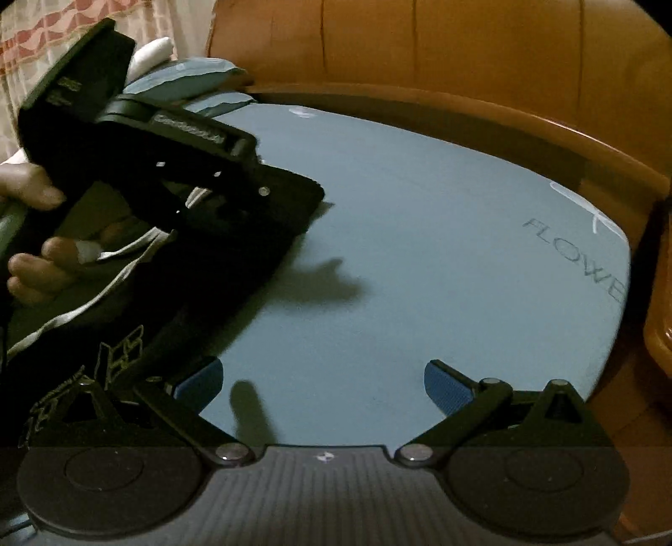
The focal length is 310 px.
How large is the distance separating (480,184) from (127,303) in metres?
0.361

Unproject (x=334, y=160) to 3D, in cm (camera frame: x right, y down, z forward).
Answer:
(0.9, -16.6, 38.2)

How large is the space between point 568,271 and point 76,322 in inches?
16.29

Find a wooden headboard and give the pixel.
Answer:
(462, 50)

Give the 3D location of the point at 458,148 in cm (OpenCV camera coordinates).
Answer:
(18.2, -19.7, 38.0)

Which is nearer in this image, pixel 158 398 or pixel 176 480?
pixel 176 480

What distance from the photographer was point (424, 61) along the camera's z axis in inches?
14.32

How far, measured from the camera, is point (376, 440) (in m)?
0.134

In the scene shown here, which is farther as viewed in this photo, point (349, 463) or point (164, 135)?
point (164, 135)

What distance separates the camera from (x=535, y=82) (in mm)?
246

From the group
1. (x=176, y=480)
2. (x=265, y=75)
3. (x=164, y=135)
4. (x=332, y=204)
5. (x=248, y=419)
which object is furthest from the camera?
(x=265, y=75)

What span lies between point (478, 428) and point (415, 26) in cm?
51.9

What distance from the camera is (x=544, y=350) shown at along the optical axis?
0.151 metres

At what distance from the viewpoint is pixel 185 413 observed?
73 mm

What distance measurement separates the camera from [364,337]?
0.585 feet

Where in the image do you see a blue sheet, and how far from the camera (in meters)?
(420, 234), 0.243 meters

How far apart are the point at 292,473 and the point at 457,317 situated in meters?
0.156

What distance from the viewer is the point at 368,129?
47.5 cm

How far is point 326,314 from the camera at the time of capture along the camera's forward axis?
19.4 centimetres
